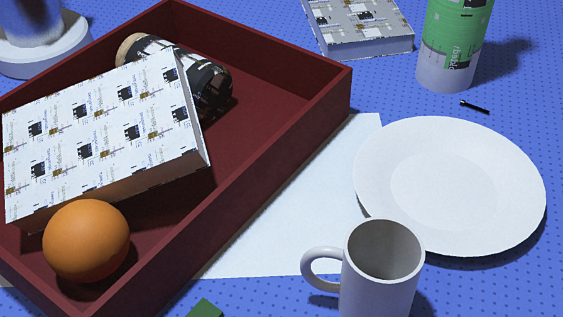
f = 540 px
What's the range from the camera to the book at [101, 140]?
The camera is separated from the book at [101, 140] by 536 mm.
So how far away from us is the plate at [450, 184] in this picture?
In camera coordinates, the plate at [450, 184] has a depth of 599 mm.
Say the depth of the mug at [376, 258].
Measured from the camera, the mug at [376, 258] is 500 mm away.
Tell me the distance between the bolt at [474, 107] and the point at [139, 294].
Taking depth into account, the bolt at [474, 107] and the point at [139, 294] are 467 mm apart.
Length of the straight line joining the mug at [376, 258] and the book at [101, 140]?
The Euclidean distance from the mug at [376, 258] to the book at [101, 140] measures 291 mm.
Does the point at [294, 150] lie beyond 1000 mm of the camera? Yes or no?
no
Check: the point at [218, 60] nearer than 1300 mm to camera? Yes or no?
yes
